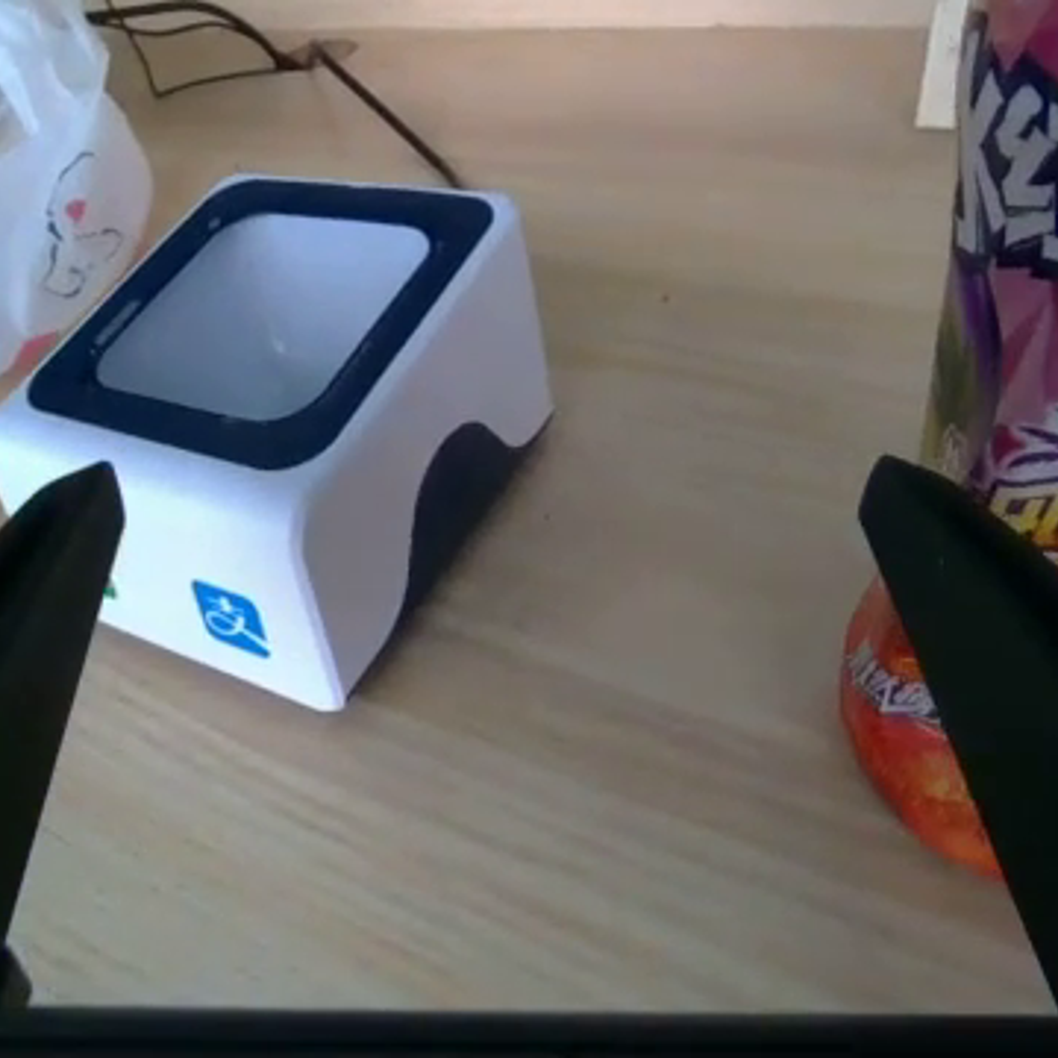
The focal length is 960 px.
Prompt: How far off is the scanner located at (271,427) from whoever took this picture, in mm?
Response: approx. 189 mm

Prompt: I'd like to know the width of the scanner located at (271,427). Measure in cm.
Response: approx. 10.5 cm

